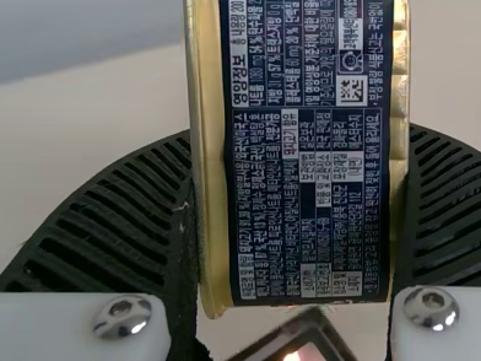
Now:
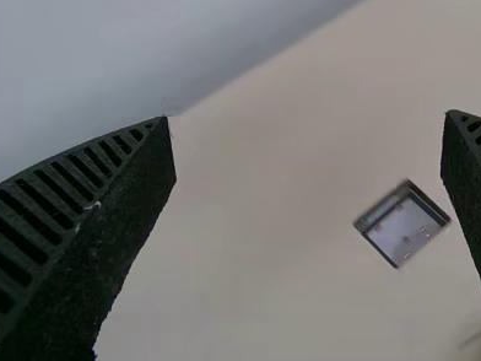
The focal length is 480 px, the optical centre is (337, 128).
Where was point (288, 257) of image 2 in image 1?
out of view
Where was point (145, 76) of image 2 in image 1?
out of view
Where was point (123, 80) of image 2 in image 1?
out of view
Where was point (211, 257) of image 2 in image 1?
out of view
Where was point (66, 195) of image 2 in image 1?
on the gripper
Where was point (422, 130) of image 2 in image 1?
hidden
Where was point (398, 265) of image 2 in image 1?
out of view
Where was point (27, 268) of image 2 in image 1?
on the gripper
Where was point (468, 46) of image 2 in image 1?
[432, 103]
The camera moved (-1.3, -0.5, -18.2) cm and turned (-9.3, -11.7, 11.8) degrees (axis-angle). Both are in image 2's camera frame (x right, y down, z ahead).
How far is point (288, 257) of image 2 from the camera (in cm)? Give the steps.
Same point in image 1: out of view, so can't triangulate
Estimated depth: about 37.0 cm
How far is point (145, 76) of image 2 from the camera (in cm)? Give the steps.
Same point in image 1: out of view, so can't triangulate
Estimated depth: about 45.9 cm
